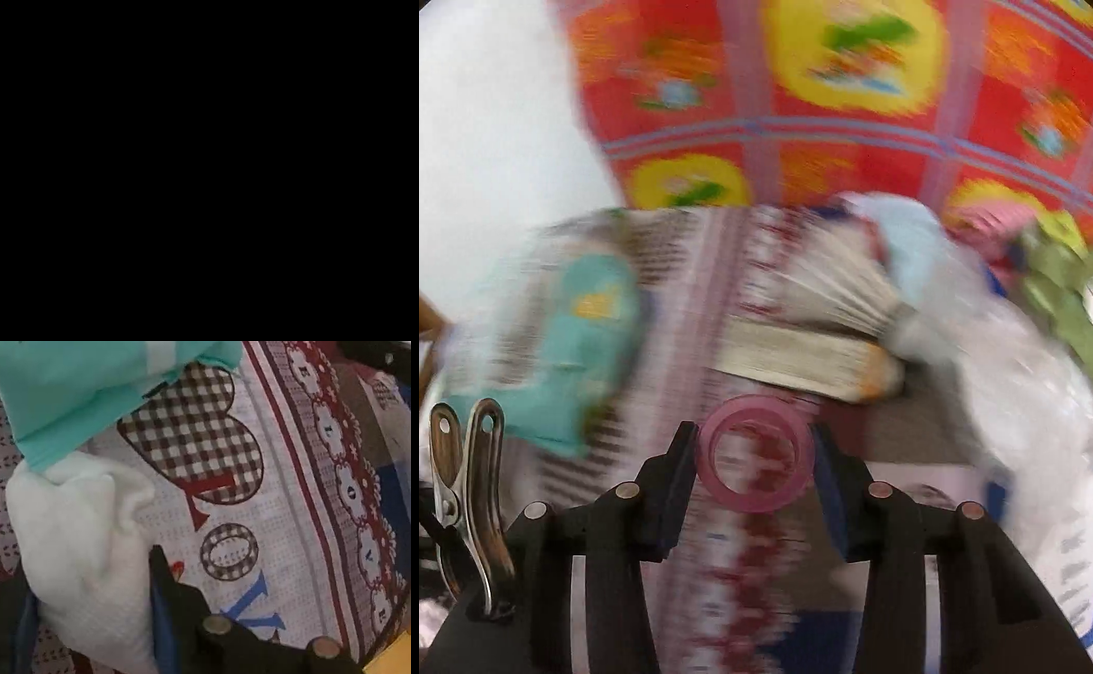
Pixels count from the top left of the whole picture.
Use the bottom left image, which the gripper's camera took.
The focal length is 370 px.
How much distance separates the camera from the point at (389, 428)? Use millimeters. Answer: The point at (389, 428) sits about 225 millimeters away.
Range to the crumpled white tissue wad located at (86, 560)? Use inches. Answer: Looks like 3.5 inches.
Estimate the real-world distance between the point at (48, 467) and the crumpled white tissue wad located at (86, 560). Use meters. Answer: Straight line: 0.029 meters.
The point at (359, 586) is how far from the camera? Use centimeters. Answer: Close to 18.1 centimeters.
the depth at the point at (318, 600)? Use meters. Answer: It's roughly 0.163 meters from the lens.
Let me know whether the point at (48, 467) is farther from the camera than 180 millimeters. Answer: No.
